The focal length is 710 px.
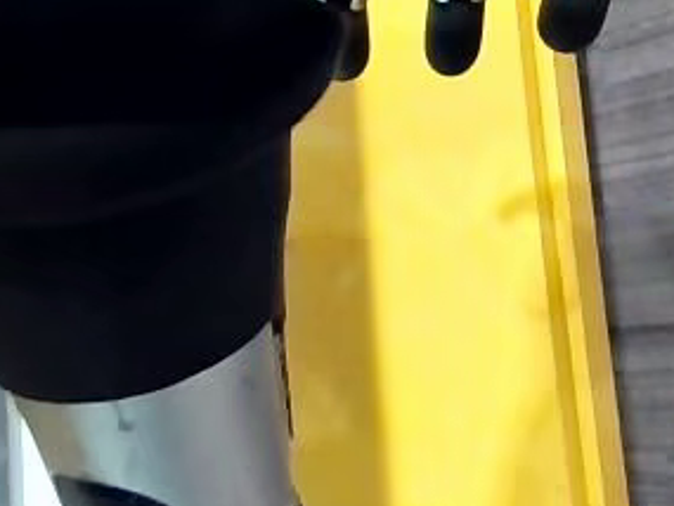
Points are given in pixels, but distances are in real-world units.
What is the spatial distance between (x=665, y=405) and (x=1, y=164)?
0.648 meters

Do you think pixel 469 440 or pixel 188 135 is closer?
pixel 188 135

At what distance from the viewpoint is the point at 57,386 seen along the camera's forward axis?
5.8cm

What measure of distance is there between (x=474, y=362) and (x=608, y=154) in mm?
280

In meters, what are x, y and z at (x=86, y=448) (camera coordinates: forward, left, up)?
(0.062, 0.021, -0.016)

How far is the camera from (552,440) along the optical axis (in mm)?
433

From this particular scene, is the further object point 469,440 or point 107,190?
point 469,440

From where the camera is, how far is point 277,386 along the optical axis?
0.233 ft

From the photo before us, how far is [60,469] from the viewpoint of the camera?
0.064m

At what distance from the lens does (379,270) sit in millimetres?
509

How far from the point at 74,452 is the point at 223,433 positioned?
0.012 m

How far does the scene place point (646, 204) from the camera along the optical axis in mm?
618

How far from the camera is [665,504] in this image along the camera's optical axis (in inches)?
23.92

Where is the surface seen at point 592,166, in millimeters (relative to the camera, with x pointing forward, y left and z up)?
(647, -231, 79)

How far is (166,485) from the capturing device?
2.55 inches

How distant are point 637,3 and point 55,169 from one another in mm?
677

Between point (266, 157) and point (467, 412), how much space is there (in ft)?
1.409

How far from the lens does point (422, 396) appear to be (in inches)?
19.11

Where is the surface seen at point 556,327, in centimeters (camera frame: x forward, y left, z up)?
(43.7, -13.3, -4.5)
